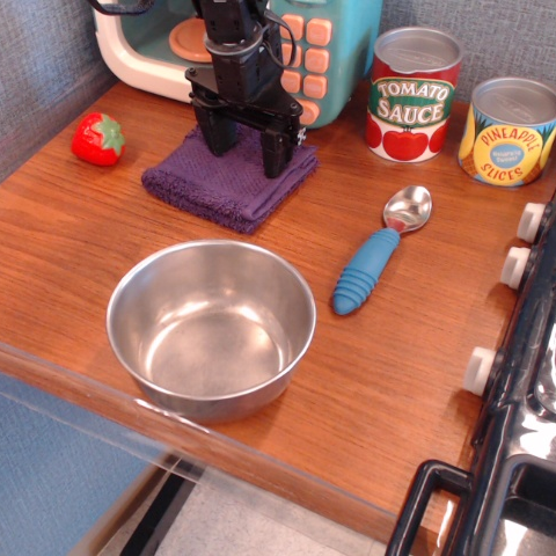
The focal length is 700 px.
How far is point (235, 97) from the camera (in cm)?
50.2
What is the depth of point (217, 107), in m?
0.534
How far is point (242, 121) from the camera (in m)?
0.527
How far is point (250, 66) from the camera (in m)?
0.482
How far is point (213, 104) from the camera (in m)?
0.535
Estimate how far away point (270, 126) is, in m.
0.511
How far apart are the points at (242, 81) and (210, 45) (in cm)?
3.3
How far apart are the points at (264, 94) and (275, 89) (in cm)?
0.9
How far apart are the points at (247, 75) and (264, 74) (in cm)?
2.1
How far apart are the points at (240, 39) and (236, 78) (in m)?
0.029
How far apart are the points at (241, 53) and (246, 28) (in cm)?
1.6
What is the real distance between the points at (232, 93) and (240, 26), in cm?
5.6
